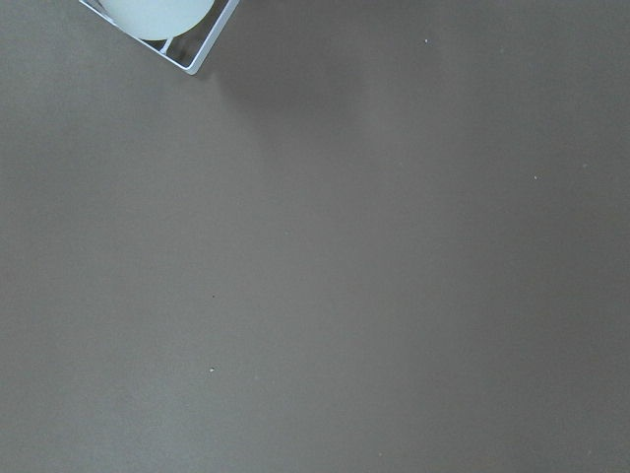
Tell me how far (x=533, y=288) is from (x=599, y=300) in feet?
0.180

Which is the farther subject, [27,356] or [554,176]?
[27,356]

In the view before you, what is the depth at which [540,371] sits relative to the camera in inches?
14.80

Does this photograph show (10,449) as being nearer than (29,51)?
No

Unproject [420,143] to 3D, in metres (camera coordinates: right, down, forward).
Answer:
(0.084, -0.077, 0.367)

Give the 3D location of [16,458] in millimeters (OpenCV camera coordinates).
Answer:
(-262, 192, 397)

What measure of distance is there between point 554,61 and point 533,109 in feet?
0.133

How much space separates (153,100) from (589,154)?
13.87 inches

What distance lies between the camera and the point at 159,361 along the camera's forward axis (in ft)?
1.270

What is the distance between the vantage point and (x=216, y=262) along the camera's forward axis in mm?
380

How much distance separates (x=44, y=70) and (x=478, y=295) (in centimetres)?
40.0

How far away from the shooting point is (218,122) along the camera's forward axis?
1.220 ft

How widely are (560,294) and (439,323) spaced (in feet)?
0.329

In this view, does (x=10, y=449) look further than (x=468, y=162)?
Yes

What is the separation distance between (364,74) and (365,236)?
130 millimetres

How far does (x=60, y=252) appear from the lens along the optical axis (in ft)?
1.259

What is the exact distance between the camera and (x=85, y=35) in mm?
371

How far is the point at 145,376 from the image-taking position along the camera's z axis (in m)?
0.389

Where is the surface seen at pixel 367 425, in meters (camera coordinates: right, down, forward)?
(0.044, 0.156, 0.385)

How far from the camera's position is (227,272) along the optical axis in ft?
1.246

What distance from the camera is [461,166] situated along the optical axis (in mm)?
367
